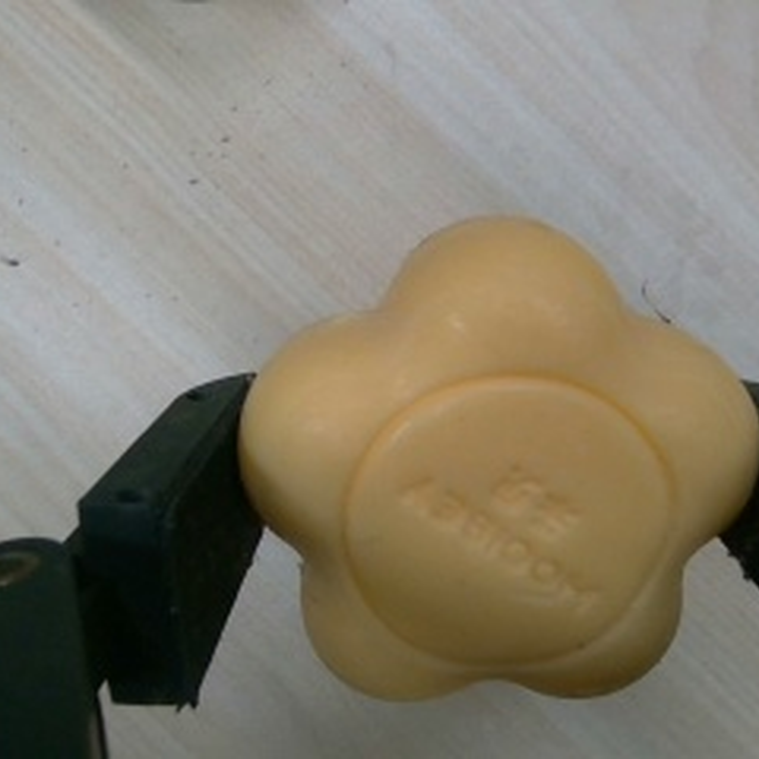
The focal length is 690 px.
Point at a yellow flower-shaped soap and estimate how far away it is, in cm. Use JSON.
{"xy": [504, 441], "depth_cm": 7.0}
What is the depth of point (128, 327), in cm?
15.8
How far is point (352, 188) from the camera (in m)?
0.159
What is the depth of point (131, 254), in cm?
15.9
